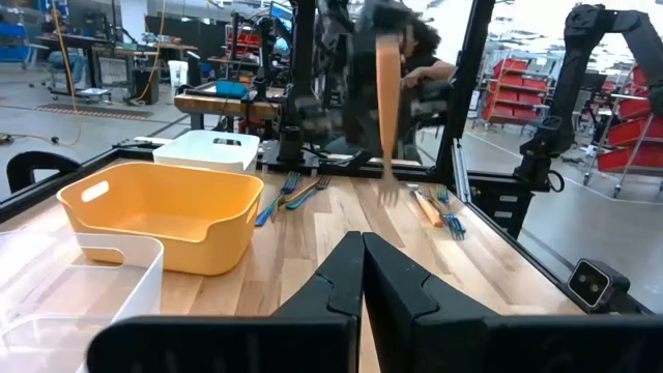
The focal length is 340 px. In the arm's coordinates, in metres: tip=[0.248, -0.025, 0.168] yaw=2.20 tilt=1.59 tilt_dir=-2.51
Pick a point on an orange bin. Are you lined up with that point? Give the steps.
Orange bin: pixel (180, 205)
Spot straight below the gripper: below the image
Offset right in the image ~ -0.219 m
Offset up in the image ~ 0.353 m
Image right, in the arm's axes = (cos(yaw), sin(yaw)) = (cos(2.20), sin(2.20)) = (-0.589, 0.808)
Image up, in the arm's axes = (-sin(yaw), cos(yaw)) = (-0.808, -0.589)
Move = offset right * image right + offset up * image up = -0.219 * (-0.589, 0.808) + 0.353 * (-0.808, -0.589) = (-0.156, -0.385) m
Goal = tip + move = (0.248, -0.025) + (-0.156, -0.385) = (0.092, -0.410) m
Distance to move = sqrt((-0.156)**2 + (-0.385)**2) = 0.415 m
Lined up (within 0.02 m)? 0.415 >= 0.02, so no
